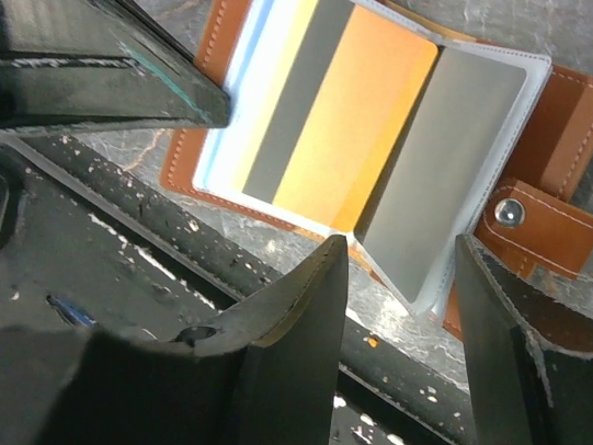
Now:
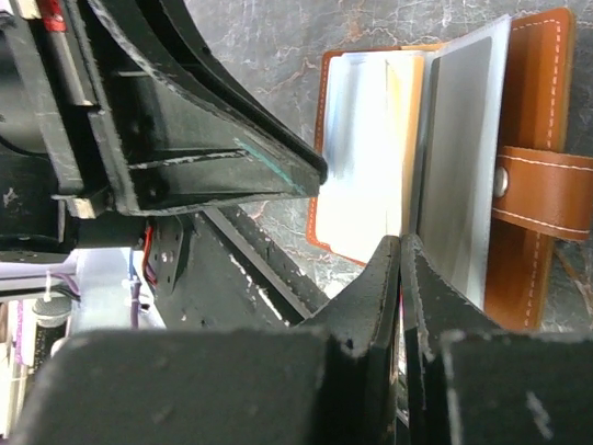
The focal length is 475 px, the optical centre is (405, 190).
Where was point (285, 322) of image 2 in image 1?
[181, 282]
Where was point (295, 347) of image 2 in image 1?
on the gripper
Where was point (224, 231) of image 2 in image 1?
[73, 189]
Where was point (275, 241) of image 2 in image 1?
[162, 193]
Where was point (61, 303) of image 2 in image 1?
out of view
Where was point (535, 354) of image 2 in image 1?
on the gripper
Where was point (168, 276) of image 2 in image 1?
out of view
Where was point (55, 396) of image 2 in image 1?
on the gripper
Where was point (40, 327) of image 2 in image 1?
out of view
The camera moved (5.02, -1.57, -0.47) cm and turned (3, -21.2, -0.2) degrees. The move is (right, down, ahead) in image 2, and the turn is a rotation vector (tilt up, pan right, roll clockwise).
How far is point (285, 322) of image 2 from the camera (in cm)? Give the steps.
Match in image 1: (181, 282)
Lens distortion: small
With the camera's turn undone = (181, 282) rotated by (-3, 21.2, 0.2) degrees = (370, 298)
Parallax in x = 370 - 285 = 85 px
Pixels from centre = 370 - 405 = -35 px
Depth = (focal length · move right - pixels from centre · move ahead) / parallax = (475 · 5.02 - (-35) · (-0.47)) / 85 = (2384.5 - 16.45) / 85 = 2368.05 / 85 = 27.9 cm
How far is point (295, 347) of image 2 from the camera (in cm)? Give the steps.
Match in image 1: it moves with the camera, so can't triangulate
Depth by eye ≈ 3.2 cm
